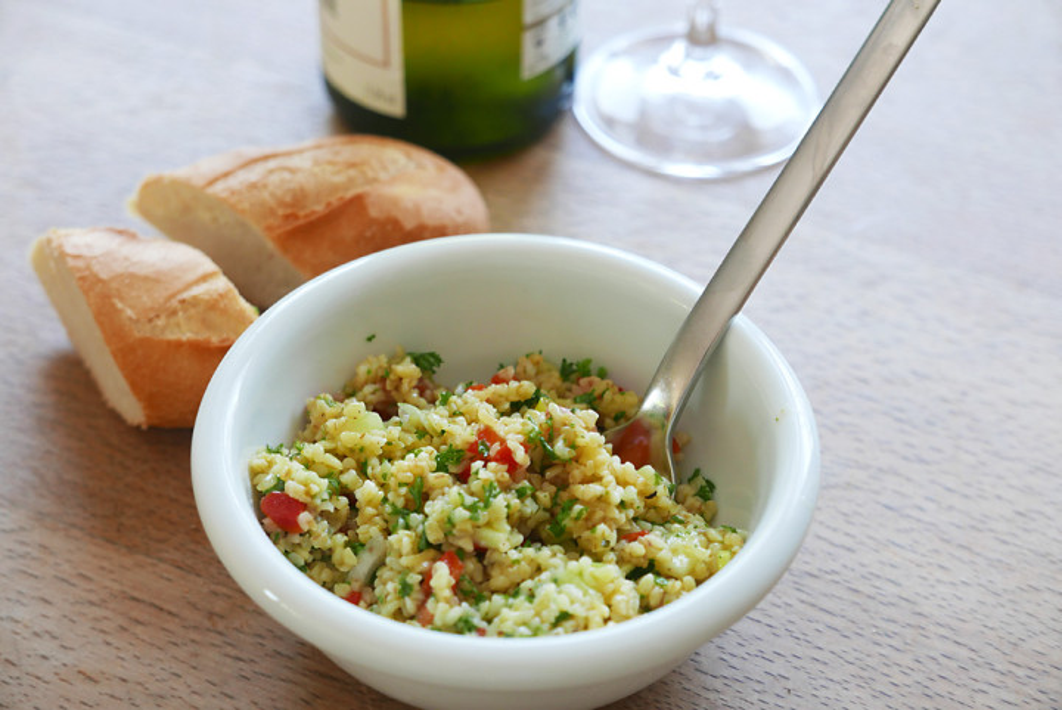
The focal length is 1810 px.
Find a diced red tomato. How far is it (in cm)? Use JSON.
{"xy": [493, 455], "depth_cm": 41.2}
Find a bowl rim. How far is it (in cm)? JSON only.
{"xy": [475, 650], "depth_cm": 36.7}
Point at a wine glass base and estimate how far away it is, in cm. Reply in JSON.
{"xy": [699, 109], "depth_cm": 61.7}
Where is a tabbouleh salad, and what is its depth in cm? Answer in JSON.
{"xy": [484, 501], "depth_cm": 40.0}
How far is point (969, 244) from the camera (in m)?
0.566
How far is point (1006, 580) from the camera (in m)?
0.464
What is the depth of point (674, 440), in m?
0.453
